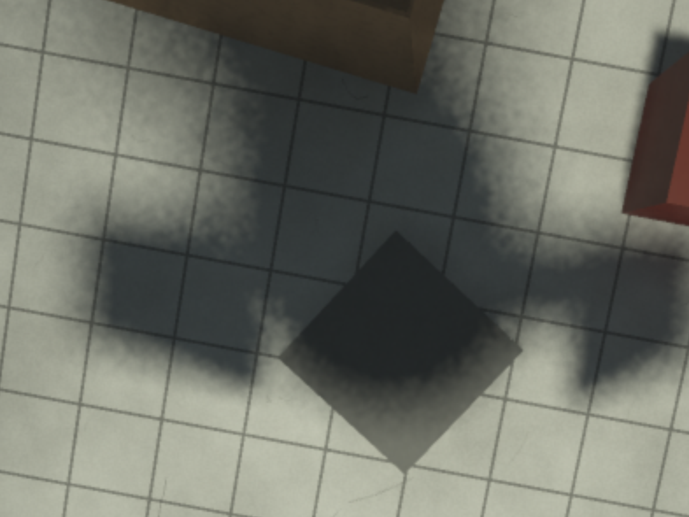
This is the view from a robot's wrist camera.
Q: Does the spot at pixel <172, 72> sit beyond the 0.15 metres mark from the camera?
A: Yes
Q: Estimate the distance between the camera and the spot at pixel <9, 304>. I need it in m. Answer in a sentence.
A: Looking through the camera, the spot at pixel <9, 304> is about 0.239 metres away.
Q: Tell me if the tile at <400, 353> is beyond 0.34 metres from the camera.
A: No
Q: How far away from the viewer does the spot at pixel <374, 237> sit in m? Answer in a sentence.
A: From the lens, the spot at pixel <374, 237> is about 0.222 metres away.
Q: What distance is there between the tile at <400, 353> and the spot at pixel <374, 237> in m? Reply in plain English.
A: Straight-line distance, the tile at <400, 353> to the spot at pixel <374, 237>: 0.040 metres.
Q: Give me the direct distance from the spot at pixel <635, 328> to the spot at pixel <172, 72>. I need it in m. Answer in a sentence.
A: Measured in 3D, the distance from the spot at pixel <635, 328> to the spot at pixel <172, 72> is 0.175 metres.
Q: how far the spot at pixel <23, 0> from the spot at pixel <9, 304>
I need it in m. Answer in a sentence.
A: The spot at pixel <23, 0> and the spot at pixel <9, 304> sit about 0.100 metres from each other.
